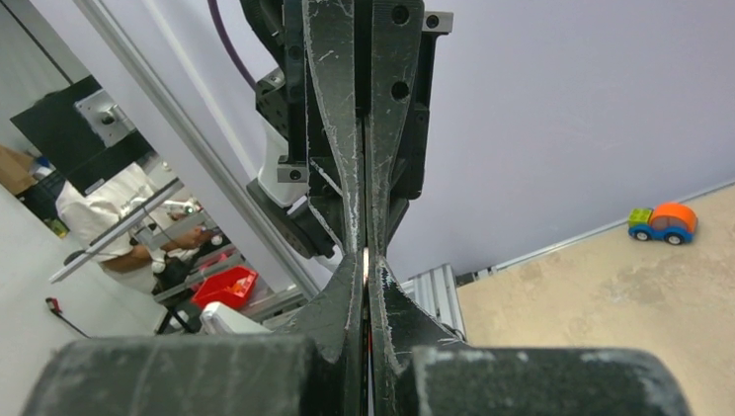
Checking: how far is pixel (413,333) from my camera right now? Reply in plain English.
It's roughly 8.1 centimeters from the lens.

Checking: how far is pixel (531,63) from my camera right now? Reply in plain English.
It's roughly 72.0 centimeters from the lens.

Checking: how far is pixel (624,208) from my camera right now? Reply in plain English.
It's roughly 85.5 centimeters from the lens.

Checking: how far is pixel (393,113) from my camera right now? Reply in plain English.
It's roughly 18.1 centimeters from the lens.

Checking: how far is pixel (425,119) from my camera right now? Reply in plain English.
It's roughly 21.6 centimeters from the lens.

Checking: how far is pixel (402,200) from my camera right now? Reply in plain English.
It's roughly 22.4 centimeters from the lens.

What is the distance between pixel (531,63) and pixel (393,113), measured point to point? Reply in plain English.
It's about 63.4 centimeters.

